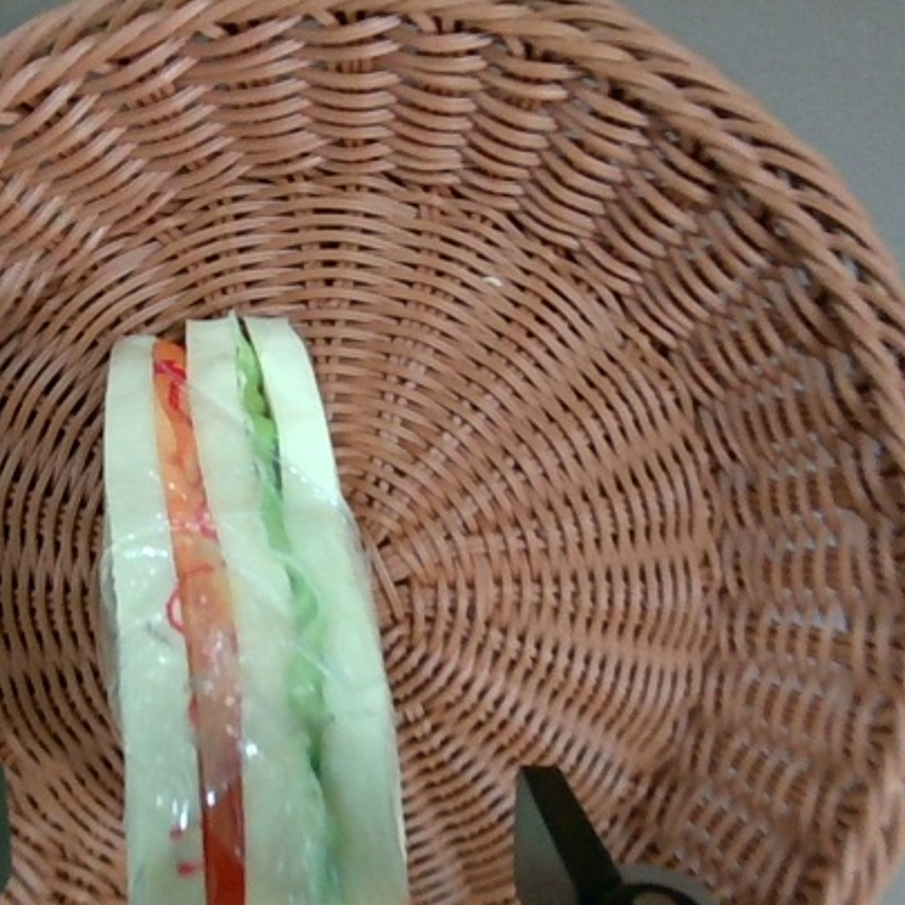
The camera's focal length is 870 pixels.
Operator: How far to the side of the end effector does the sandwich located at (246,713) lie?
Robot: 3 mm to the left
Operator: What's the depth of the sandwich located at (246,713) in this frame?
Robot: 150 mm
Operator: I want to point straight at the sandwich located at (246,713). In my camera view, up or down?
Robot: Up
